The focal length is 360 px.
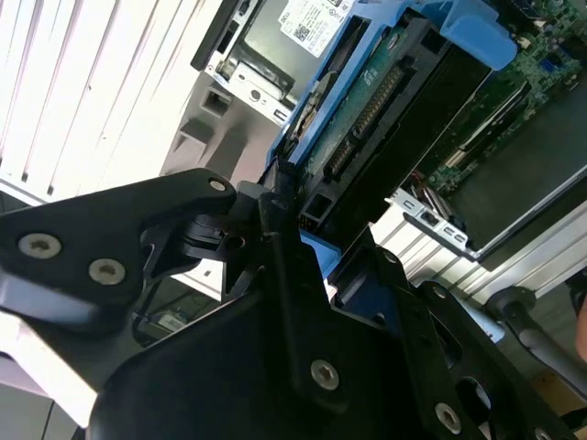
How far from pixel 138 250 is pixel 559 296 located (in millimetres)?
1930

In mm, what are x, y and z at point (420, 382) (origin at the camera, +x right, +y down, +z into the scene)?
(28, 35, 77)

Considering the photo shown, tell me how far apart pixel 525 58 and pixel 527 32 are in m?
0.03

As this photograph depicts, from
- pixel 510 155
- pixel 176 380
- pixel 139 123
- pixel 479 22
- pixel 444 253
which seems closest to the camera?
pixel 176 380

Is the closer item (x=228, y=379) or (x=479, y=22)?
(x=228, y=379)

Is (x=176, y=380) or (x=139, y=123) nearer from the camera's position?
(x=176, y=380)

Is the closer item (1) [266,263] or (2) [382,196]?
(1) [266,263]

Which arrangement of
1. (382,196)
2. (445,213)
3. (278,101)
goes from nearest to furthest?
(382,196) < (278,101) < (445,213)

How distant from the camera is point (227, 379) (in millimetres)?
66

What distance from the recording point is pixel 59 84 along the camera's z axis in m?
0.48

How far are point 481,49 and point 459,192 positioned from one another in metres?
0.44

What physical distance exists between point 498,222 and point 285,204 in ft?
1.12

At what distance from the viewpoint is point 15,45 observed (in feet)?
1.49

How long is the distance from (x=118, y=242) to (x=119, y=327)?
1.8 cm

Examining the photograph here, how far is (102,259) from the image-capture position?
0.239 ft

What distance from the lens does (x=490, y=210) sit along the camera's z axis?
41.0 centimetres

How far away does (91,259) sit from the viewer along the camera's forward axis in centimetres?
7.2

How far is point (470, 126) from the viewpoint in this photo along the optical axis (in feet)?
1.33

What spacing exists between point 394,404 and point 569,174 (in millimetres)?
361

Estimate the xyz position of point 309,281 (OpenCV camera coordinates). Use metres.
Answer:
(0.004, 0.016, 0.090)

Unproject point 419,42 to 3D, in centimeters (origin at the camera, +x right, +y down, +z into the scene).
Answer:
(3.7, -5.0, 10.3)

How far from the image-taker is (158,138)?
0.51 m

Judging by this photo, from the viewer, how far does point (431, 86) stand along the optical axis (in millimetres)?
108
